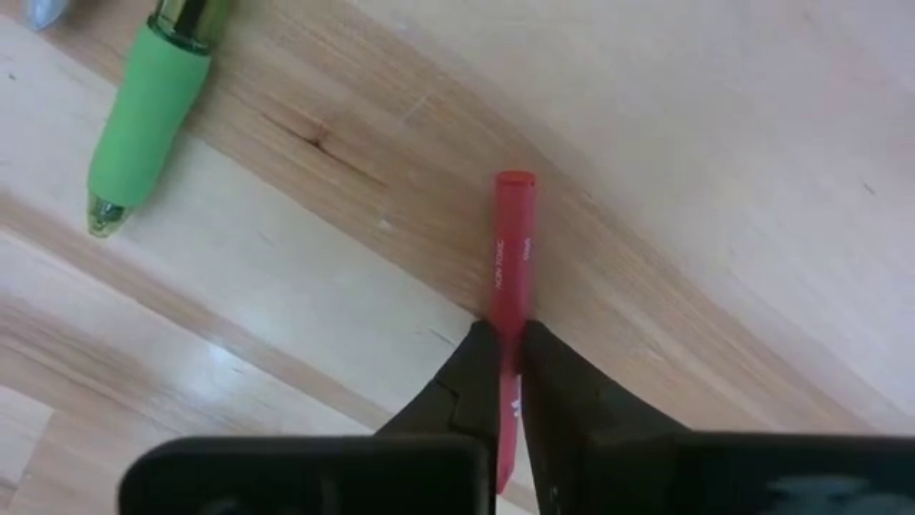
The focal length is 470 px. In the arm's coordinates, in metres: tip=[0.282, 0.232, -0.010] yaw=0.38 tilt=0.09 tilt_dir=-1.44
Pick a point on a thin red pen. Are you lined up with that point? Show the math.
Thin red pen: pixel (511, 272)
Going straight down, the gripper lands at: (502, 331)
Error right in the picture ≈ 0.001 m
Error up in the picture ≈ 0.018 m
Picture right, in the arm's axes = (cos(yaw), sin(yaw)) = (cos(0.38), sin(0.38)) = (0.929, 0.371)
Picture up, in the arm's axes = (-sin(yaw), cos(yaw)) = (-0.371, 0.929)
Move = error right × picture right + error up × picture up = 0.001 × (0.929, 0.371) + 0.018 × (-0.371, 0.929) = (-0.006, 0.017) m
New position = tip + move = (0.282, 0.232) + (-0.006, 0.017) = (0.276, 0.249) m
Distance to move = √((-0.006)² + 0.017²) = 0.018 m
Lined up (within 0.02 m)? 0.018 < 0.02, so yes
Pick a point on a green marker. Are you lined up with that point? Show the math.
Green marker: pixel (145, 106)
Going straight down, the gripper lands at: (502, 331)
Error right in the picture ≈ -0.068 m
Error up in the picture ≈ 0.053 m
Picture right, in the arm's axes = (cos(yaw), sin(yaw)) = (cos(0.38), sin(0.38)) = (0.929, 0.371)
Picture up, in the arm's axes = (-sin(yaw), cos(yaw)) = (-0.371, 0.929)
Move = error right × picture right + error up × picture up = -0.068 × (0.929, 0.371) + 0.053 × (-0.371, 0.929) = (-0.083, 0.024) m
New position = tip + move = (0.282, 0.232) + (-0.083, 0.024) = (0.199, 0.256) m
Distance to move = √((-0.083)² + 0.024²) = 0.086 m
Lined up (within 0.02 m)? 0.086 ≥ 0.02, so no
